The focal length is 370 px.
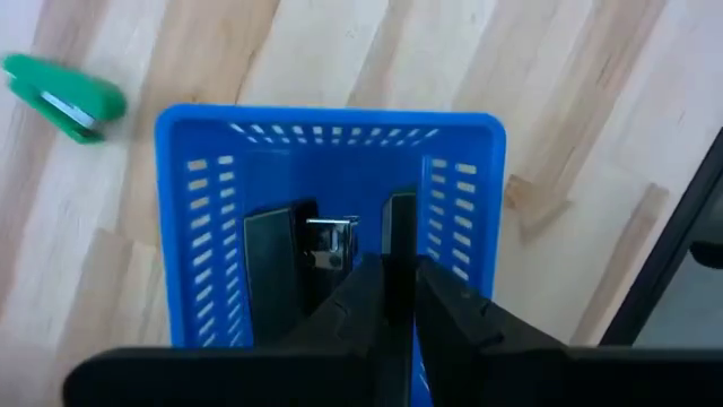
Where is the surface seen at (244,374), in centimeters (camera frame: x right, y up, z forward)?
(-1.2, -1.6, 3.6)

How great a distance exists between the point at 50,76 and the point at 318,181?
12.2 centimetres

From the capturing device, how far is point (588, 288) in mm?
240

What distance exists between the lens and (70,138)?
0.173 m

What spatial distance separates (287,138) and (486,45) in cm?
12.1

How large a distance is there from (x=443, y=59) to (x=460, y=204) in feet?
0.290

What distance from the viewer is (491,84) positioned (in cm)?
20.2

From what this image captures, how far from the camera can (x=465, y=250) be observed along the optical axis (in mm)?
147

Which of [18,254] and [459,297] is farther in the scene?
[18,254]

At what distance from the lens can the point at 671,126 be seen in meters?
0.224

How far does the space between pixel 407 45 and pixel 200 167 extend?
4.74 inches

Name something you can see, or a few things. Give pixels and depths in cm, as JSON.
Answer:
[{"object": "blue basket", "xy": [328, 226], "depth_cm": 12.5}]

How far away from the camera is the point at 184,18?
0.561ft

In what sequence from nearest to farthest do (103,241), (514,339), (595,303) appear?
(514,339), (103,241), (595,303)

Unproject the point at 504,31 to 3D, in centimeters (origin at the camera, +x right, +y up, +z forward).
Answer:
(7.6, 9.5, 19.7)

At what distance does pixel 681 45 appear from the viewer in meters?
0.215

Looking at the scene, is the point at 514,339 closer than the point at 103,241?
Yes

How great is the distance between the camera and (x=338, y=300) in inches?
2.99
